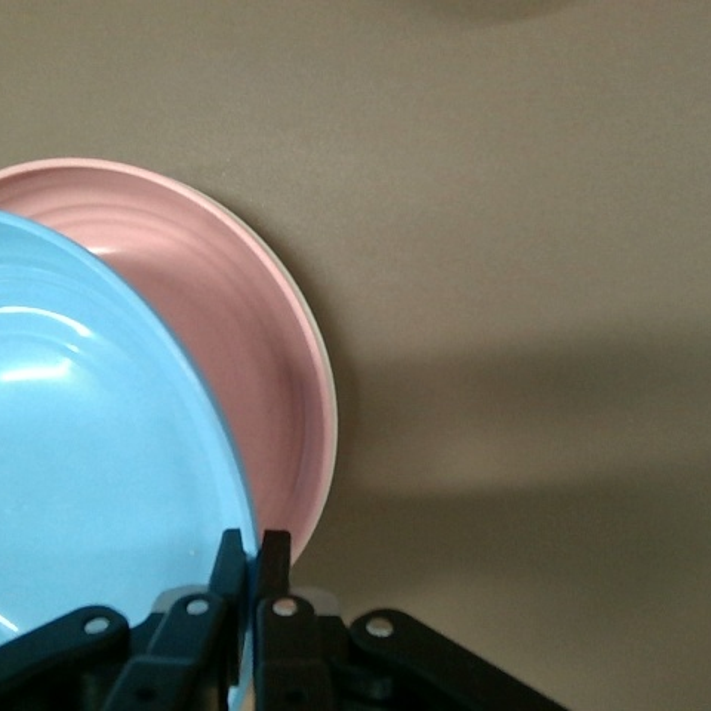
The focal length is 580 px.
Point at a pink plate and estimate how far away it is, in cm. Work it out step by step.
Pixel: (215, 282)
Endpoints: (42, 160), (334, 458)
Span in pixels = √((334 − 42)² + (458 − 160)²) = 417 px
Actual span ≈ 15.5 cm
Depth = focal length × actual span ÷ span in pixels = 580 × 15.5 ÷ 417 = 21.6 cm
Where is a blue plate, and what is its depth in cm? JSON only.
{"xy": [28, 459], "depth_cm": 16.6}
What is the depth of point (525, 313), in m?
0.222
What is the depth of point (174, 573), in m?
0.165
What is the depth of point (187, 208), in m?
0.214
